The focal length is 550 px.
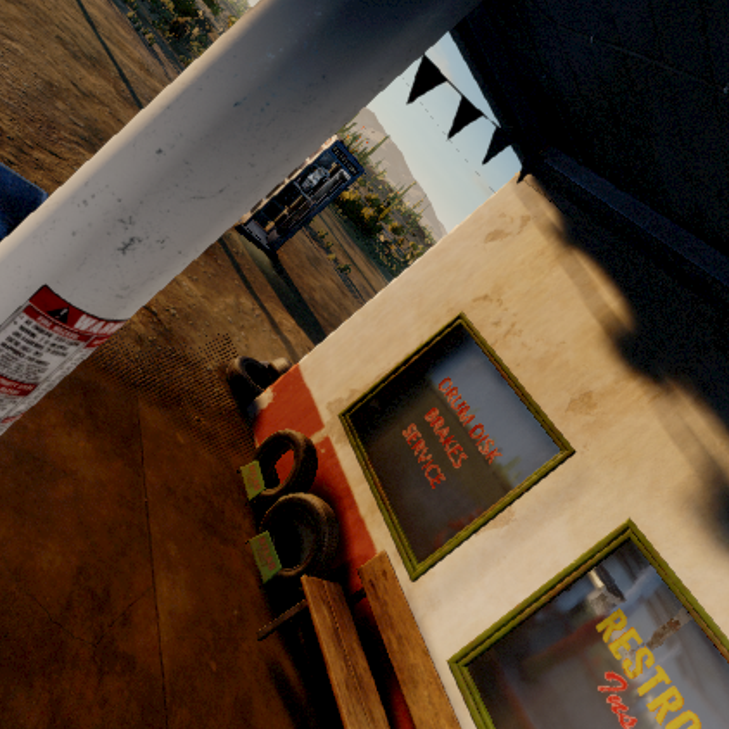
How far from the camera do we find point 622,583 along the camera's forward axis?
3649 mm

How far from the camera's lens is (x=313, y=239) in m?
18.0

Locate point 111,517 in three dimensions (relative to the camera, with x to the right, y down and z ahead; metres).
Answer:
(-1.62, 0.95, 3.90)

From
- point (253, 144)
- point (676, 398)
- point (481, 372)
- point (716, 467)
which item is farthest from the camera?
point (481, 372)

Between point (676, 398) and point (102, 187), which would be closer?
point (102, 187)

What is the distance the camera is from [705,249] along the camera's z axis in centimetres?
387

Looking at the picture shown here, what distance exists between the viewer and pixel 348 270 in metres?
19.3

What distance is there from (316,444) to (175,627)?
2131 millimetres

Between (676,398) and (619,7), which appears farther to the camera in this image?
(676,398)

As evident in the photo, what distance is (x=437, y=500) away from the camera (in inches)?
183

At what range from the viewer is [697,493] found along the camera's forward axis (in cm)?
353

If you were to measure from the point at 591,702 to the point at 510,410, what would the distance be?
1.96m

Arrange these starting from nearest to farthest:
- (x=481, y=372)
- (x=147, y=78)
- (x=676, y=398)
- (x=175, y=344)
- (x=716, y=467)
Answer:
1. (x=716, y=467)
2. (x=676, y=398)
3. (x=481, y=372)
4. (x=175, y=344)
5. (x=147, y=78)

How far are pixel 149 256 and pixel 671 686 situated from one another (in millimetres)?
3724

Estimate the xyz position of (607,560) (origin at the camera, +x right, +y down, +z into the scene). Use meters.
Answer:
(1.62, 1.27, 3.75)

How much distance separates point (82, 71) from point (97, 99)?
0.81 metres

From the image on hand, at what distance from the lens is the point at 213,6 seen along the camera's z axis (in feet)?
213

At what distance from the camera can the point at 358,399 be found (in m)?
5.48

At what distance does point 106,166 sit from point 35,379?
0.47 meters

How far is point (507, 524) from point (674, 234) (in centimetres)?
257

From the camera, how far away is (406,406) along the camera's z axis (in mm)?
5213

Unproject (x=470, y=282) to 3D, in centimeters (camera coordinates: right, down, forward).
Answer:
(105, -83, 531)

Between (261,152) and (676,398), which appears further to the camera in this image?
(676,398)
